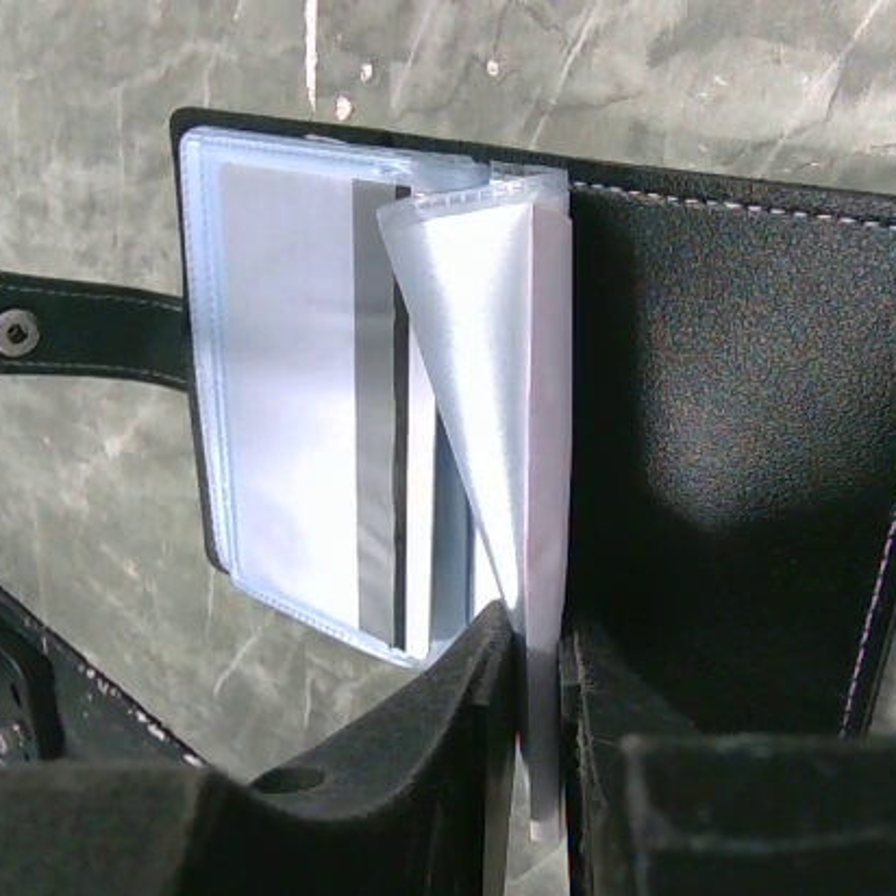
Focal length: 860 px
The small metal snap stud - right of the hand or not? Answer yes or no. -> no
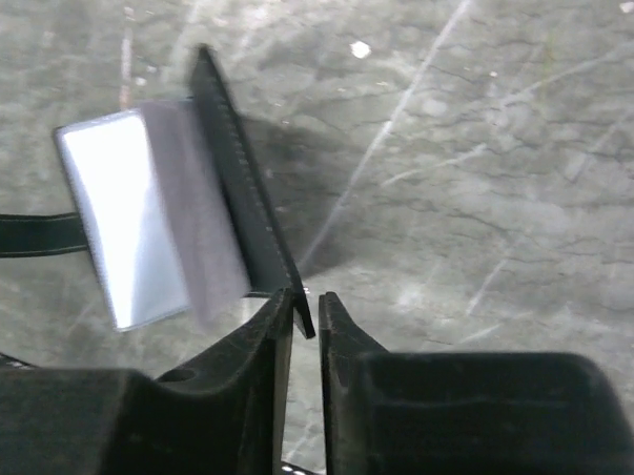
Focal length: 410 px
The narrow black strap near (6,235) - right of the hand or not? Answer yes or no. -> no
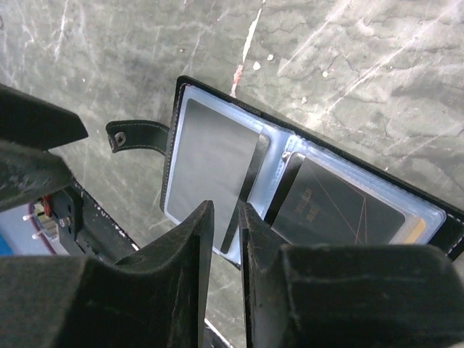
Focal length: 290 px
The dark card near (317,208) - right of the hand or not? Answer yes or no. -> yes
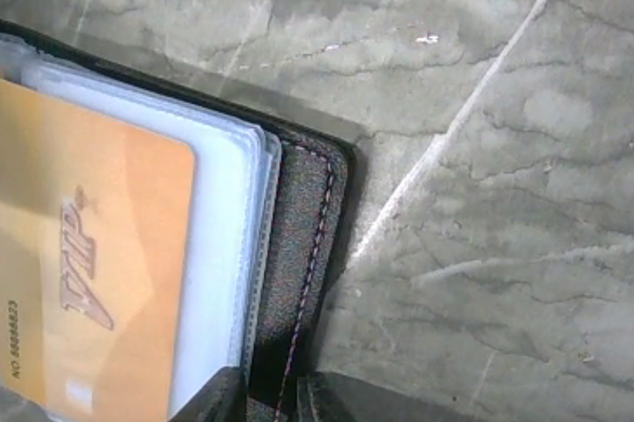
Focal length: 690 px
The tan card near (89,191) - right of the hand or not? Answer yes or no. -> no
